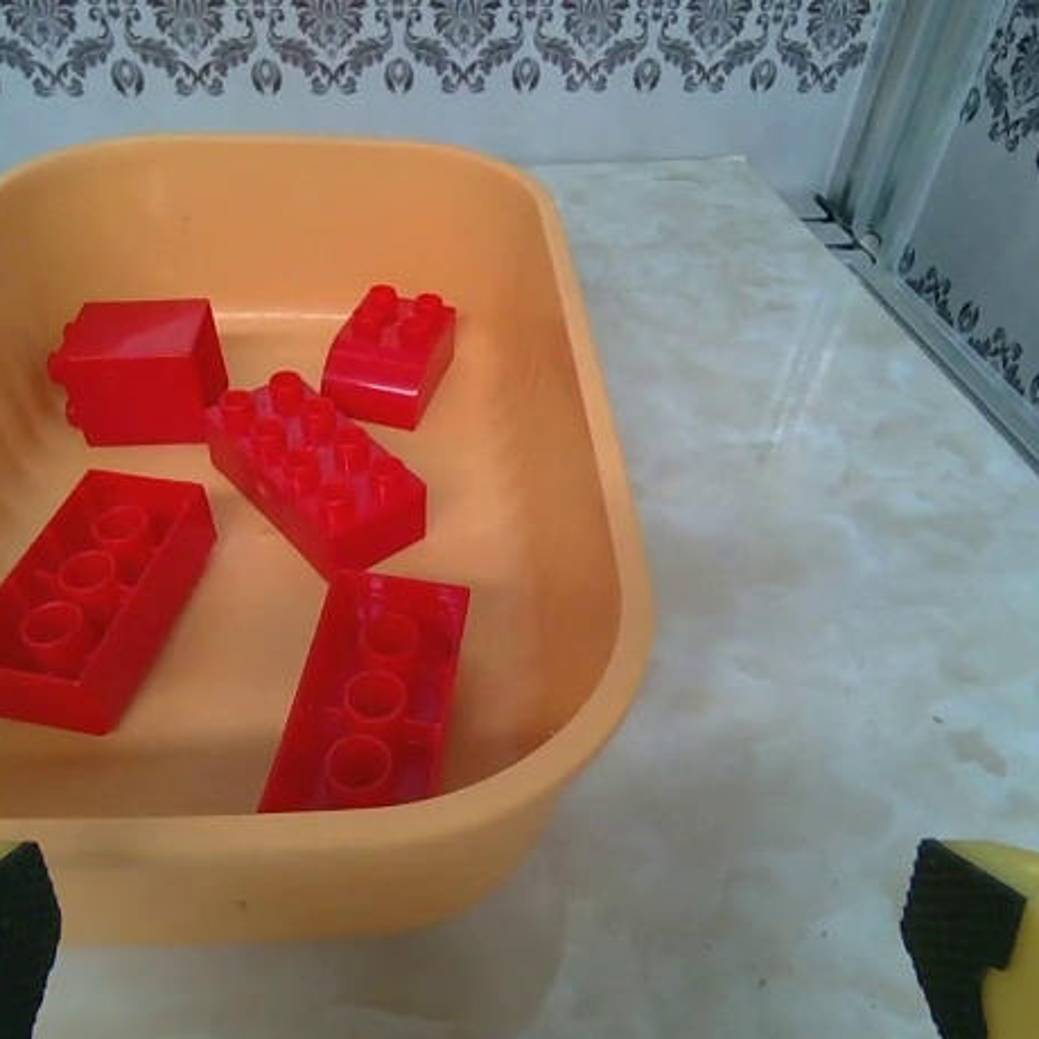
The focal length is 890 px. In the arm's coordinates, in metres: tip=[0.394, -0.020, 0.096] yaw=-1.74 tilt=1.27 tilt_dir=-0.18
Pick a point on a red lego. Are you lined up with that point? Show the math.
Red lego: pixel (362, 744)
Spot straight below the gripper: below the picture
Error right in the picture ≈ -0.022 m
Error up in the picture ≈ 0.058 m
Picture right, in the arm's axes = (cos(yaw), sin(yaw)) = (cos(-1.74), sin(-1.74)) = (-0.168, -0.986)
Picture up, in the arm's axes = (-sin(yaw), cos(yaw)) = (0.986, -0.168)
Move = error right * picture right + error up * picture up = -0.022 * (-0.168, -0.986) + 0.058 * (0.986, -0.168) = (0.061, 0.012) m
New position = tip + move = (0.394, -0.020) + (0.061, 0.012) = (0.455, -0.008) m
Distance to move = sqrt(0.061^2 + 0.012^2) = 0.062 m
Lined up (within 0.02 m)? 0.062 >= 0.02, so no
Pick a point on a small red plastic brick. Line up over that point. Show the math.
Small red plastic brick: pixel (62, 644)
Spot straight below the gripper: below the picture
Error right in the picture ≈ -0.088 m
Error up in the picture ≈ 0.080 m
Picture right, in the arm's axes = (cos(yaw), sin(yaw)) = (cos(-1.74), sin(-1.74)) = (-0.168, -0.986)
Picture up, in the arm's axes = (-sin(yaw), cos(yaw)) = (0.986, -0.168)
Move = error right * picture right + error up * picture up = -0.088 * (-0.168, -0.986) + 0.080 * (0.986, -0.168) = (0.094, 0.073) m
New position = tip + move = (0.394, -0.020) + (0.094, 0.073) = (0.488, 0.053) m
Distance to move = sqrt(0.094^2 + 0.073^2) = 0.119 m
Lined up before moving (within 0.02 m)? 0.119 >= 0.02, so no
